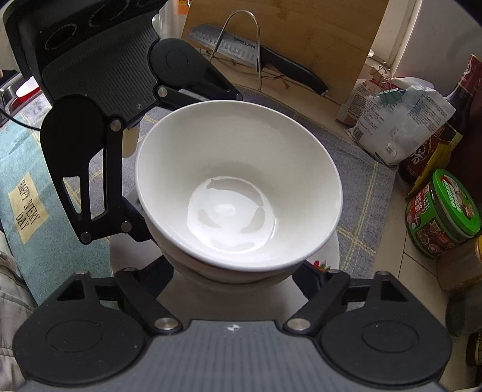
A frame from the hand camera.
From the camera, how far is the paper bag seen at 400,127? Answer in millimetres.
239 millimetres
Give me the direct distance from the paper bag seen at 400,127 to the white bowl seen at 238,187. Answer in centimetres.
27.4 centimetres
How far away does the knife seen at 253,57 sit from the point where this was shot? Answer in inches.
12.6 inches
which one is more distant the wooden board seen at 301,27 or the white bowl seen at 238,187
The wooden board
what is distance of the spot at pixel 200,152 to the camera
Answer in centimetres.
13.9 centimetres
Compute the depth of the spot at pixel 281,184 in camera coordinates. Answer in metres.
0.139 metres
